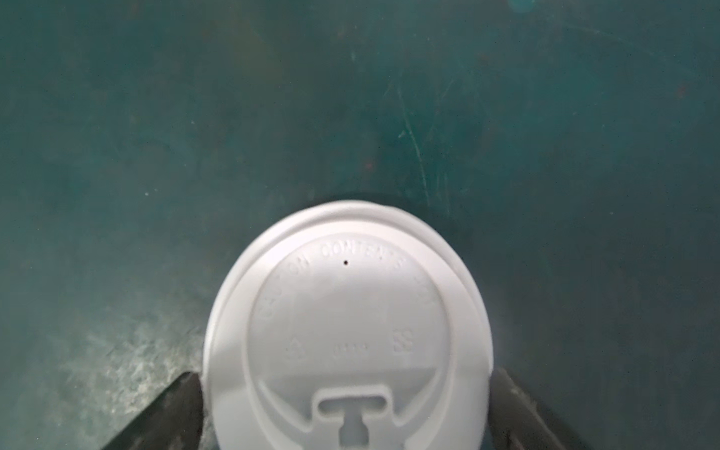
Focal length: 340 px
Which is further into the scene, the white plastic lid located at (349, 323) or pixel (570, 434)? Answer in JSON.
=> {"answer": "white plastic lid located at (349, 323)"}
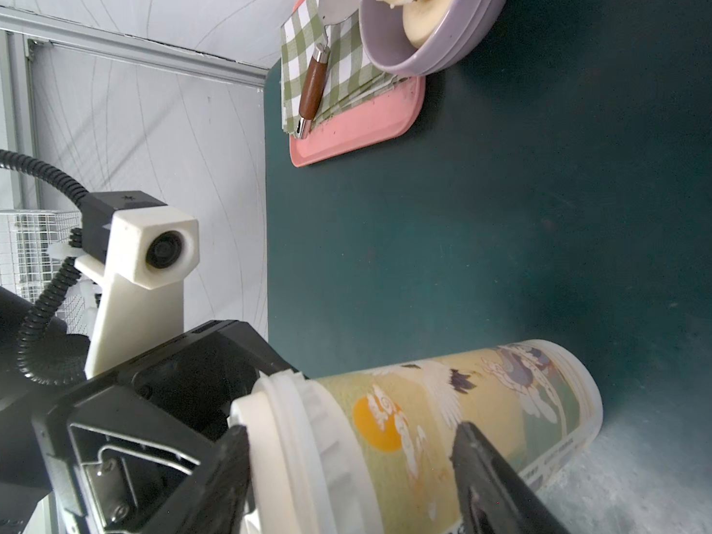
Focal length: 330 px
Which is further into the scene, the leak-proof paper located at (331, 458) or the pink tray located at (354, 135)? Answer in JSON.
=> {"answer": "pink tray"}
